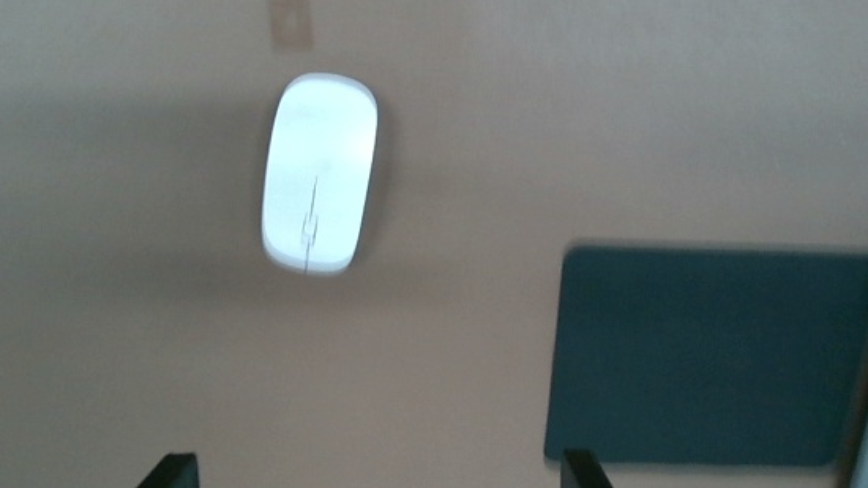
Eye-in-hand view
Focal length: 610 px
How far is the white mouse from where the picture was taken? (Unit: cm) Round it. Just the number.
Answer: 35
How long is the white mouse in actual size? (Unit: cm) Round it. Just the number.
Answer: 12
Does the white mouse measure wider than 4 cm across?
Answer: yes
